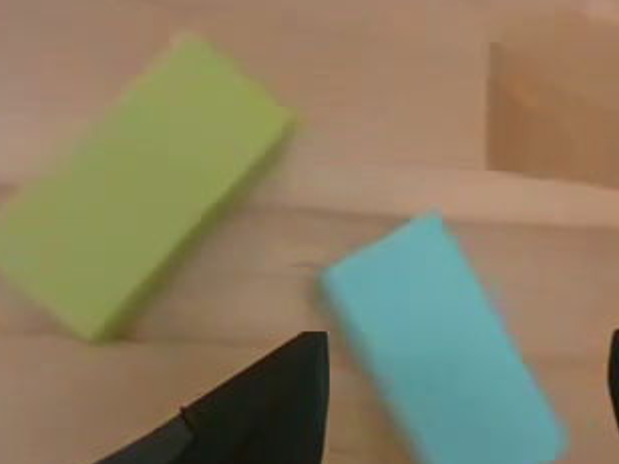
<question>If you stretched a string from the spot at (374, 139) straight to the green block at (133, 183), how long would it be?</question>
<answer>5.6 cm</answer>
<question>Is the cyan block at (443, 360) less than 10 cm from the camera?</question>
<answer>No</answer>
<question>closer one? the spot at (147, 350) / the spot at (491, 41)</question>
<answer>The spot at (147, 350)</answer>
